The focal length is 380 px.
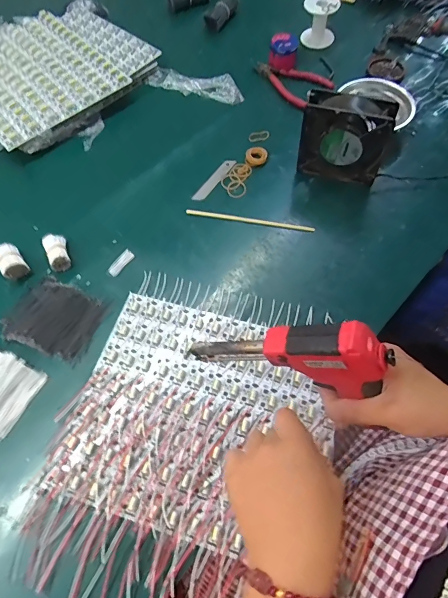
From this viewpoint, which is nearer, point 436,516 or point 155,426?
point 436,516

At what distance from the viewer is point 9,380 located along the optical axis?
46.3 centimetres

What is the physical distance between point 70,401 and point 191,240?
0.876ft

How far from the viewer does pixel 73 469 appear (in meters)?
0.423

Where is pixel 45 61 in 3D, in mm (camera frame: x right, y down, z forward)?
(-324, -433, 691)

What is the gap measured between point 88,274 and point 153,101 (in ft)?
1.233

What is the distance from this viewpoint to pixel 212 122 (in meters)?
0.670

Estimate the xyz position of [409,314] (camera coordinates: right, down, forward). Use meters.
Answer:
(0.482, 0.041, 0.986)

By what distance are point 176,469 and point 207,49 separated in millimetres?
792

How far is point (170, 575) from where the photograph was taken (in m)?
0.367

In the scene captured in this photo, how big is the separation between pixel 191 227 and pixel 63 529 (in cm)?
39.7

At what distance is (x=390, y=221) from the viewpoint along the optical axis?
544mm

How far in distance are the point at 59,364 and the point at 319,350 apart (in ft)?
1.116

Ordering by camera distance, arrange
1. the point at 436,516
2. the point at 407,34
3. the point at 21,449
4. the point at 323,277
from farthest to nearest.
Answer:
the point at 407,34
the point at 323,277
the point at 21,449
the point at 436,516

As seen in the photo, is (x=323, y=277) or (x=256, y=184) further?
(x=256, y=184)

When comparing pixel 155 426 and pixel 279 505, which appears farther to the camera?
pixel 155 426

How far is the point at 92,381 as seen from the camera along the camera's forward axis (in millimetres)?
467

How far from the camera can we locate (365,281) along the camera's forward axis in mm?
509

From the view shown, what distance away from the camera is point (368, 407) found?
0.319 metres

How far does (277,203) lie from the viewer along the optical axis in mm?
581

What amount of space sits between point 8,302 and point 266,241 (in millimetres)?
368

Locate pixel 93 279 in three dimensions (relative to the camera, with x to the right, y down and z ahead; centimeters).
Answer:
(-18.2, -2.8, 53.6)

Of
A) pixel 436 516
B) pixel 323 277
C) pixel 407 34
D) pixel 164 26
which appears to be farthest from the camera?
pixel 164 26
